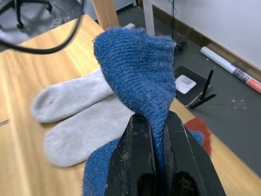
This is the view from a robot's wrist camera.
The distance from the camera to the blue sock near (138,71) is 92 mm.
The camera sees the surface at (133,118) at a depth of 82 mm.
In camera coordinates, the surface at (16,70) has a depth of 422 mm.
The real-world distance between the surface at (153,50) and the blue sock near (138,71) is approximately 17 mm.
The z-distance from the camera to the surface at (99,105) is 307 mm.
